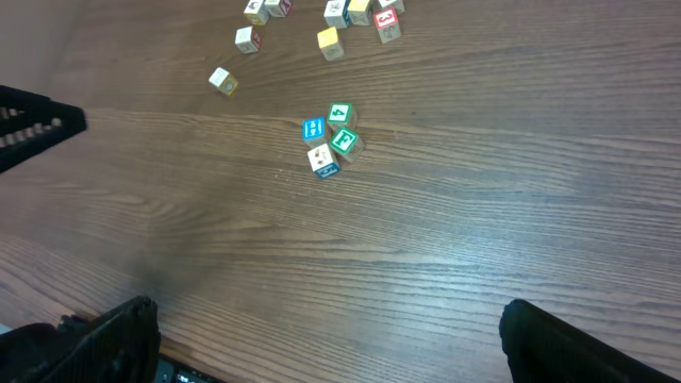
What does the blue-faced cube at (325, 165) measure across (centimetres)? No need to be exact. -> Around 3 cm, I'd say.
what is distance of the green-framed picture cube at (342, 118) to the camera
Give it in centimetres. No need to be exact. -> 45 cm or so.
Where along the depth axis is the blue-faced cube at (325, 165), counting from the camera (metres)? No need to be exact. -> Close to 0.44 m.
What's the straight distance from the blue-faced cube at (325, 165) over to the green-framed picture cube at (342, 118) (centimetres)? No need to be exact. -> My estimate is 7 cm.
